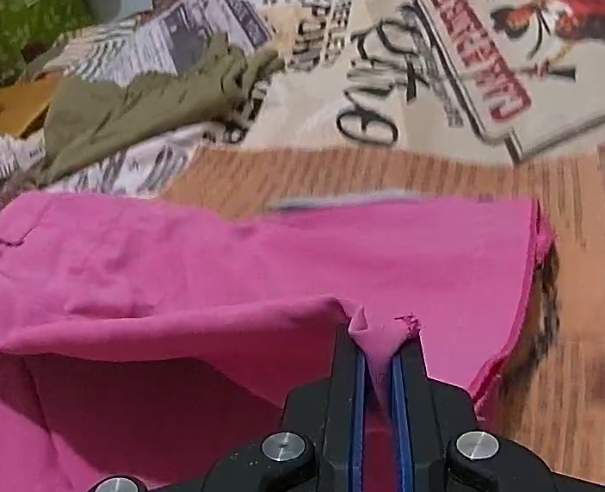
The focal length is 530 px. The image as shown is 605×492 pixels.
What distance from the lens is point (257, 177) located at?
438mm

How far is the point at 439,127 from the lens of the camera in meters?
0.42

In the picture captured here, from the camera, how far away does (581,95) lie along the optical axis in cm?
38.2

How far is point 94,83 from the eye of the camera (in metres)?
0.66

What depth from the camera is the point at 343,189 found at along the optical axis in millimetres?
396

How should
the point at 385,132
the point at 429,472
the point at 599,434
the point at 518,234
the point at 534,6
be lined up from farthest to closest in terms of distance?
the point at 534,6 → the point at 385,132 → the point at 518,234 → the point at 599,434 → the point at 429,472

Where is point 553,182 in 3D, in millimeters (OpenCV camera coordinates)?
(179, -45, 349)

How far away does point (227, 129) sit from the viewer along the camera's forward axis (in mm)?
485

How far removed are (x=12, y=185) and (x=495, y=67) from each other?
54.9cm

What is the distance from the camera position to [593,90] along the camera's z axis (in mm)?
378

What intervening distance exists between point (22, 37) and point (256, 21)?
1.19 metres

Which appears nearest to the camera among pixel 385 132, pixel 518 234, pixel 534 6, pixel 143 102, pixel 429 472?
pixel 429 472

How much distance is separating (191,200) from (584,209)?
30.0 cm

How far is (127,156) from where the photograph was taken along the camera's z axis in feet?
1.56

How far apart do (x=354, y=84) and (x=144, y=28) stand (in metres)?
0.48

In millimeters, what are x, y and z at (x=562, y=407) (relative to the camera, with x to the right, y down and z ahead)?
(124, 81, 229)

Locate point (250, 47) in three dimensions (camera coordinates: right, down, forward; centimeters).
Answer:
(-7.5, -26.3, 67.8)

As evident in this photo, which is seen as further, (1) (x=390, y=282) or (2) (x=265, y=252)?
(2) (x=265, y=252)

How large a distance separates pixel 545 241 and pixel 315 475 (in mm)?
268

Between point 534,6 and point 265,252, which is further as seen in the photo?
point 534,6

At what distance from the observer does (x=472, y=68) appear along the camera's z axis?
479 millimetres

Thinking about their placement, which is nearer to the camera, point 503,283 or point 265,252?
point 503,283

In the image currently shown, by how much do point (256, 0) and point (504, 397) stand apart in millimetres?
648
